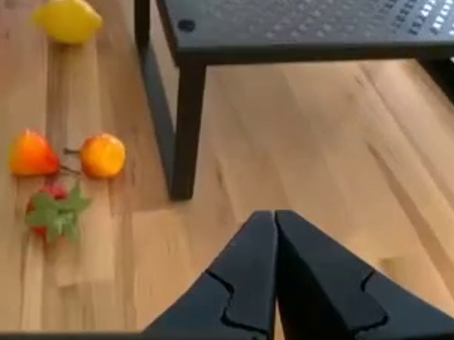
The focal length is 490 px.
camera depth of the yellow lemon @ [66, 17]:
44 centimetres
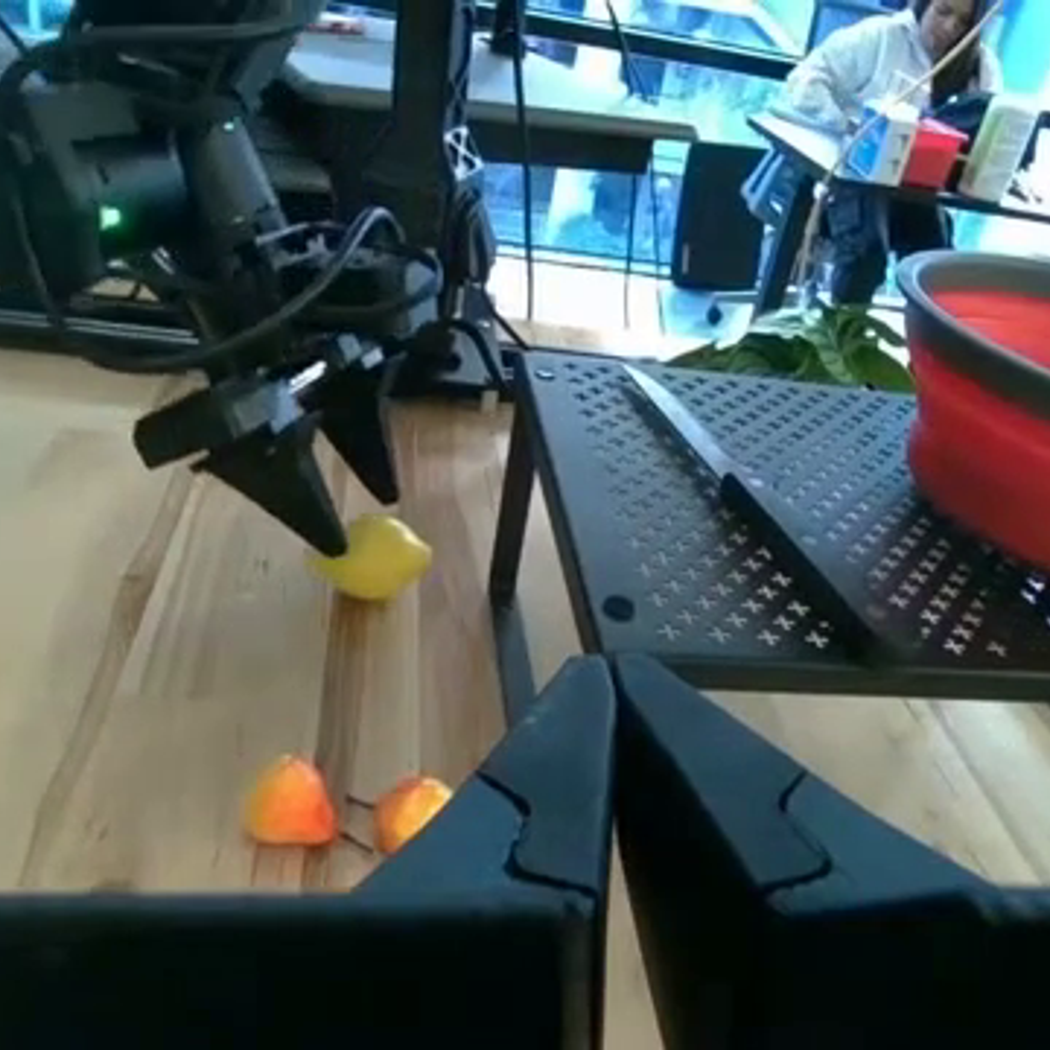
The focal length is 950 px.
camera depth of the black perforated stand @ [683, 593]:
30 centimetres
